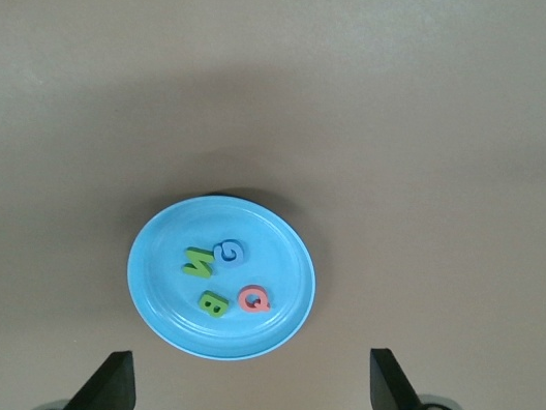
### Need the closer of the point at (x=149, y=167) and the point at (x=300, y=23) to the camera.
the point at (x=300, y=23)

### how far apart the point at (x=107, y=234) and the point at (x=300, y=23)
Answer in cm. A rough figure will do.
around 29cm

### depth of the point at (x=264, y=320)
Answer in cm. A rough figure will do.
around 45cm

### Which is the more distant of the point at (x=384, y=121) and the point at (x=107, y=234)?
the point at (x=107, y=234)

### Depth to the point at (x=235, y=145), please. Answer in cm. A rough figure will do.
around 40cm

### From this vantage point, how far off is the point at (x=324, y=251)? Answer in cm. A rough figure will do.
around 43cm

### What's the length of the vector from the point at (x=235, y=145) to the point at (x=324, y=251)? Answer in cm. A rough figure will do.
around 15cm

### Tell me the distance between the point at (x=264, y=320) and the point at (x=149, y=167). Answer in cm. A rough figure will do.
around 21cm

